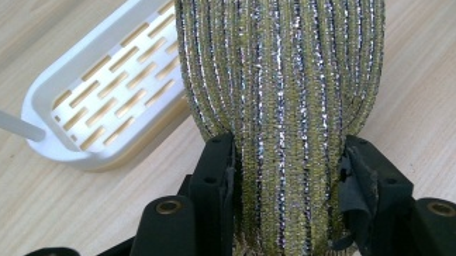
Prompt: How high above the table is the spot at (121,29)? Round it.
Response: around 2cm

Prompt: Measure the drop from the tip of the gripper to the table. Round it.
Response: around 6cm

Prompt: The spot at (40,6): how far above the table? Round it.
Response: around 0cm

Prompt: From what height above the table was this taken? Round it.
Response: around 17cm

